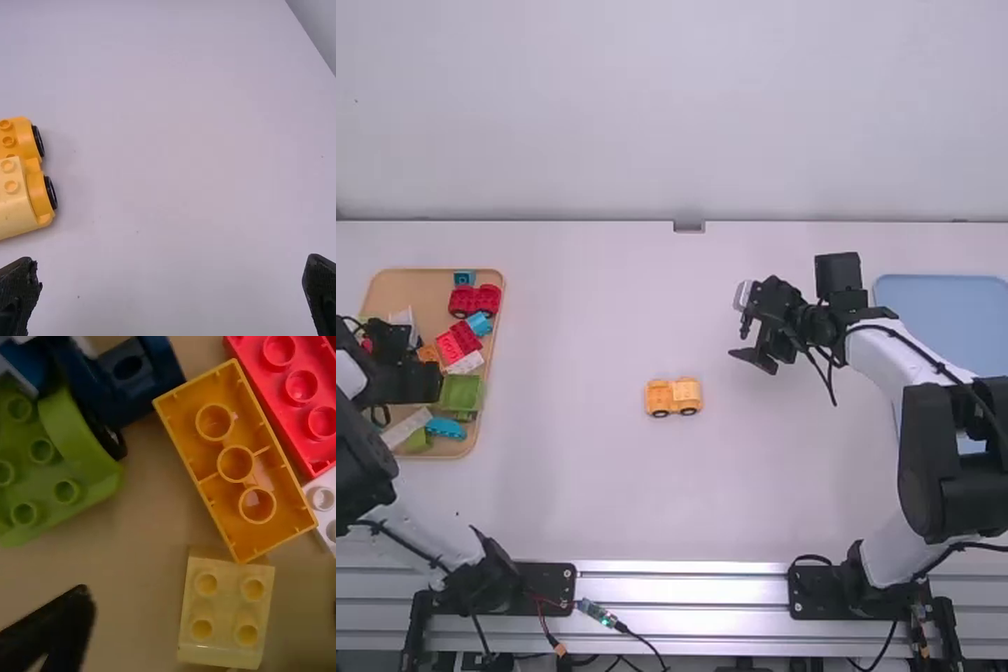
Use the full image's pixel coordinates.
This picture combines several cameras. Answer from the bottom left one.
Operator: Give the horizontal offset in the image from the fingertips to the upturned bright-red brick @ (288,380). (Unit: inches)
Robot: right 1 inch
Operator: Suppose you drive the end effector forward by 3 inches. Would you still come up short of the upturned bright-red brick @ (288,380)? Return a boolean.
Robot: false
